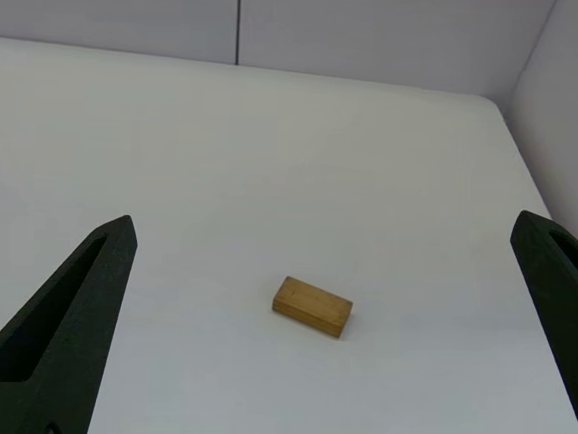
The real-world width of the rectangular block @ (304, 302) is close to 3 centimeters.
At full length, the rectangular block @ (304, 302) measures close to 6 centimeters.
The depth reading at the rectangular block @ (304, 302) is 37 centimeters.
